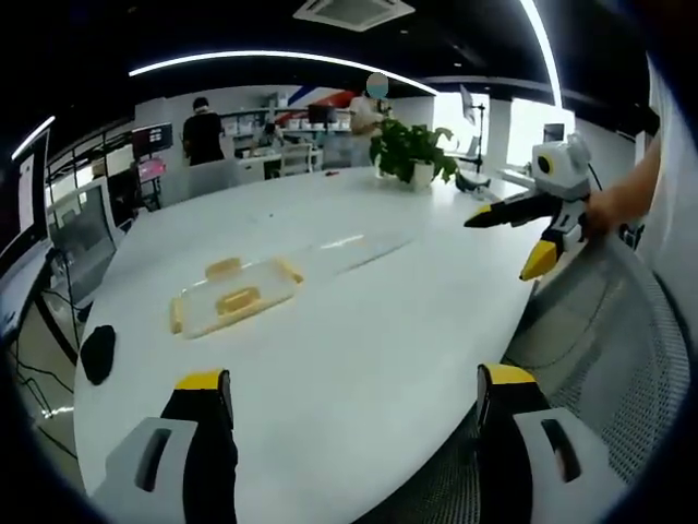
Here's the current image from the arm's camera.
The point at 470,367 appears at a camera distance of 20 cm.
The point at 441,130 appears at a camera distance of 78 cm.
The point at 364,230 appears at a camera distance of 50 cm.
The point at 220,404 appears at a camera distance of 7 cm.
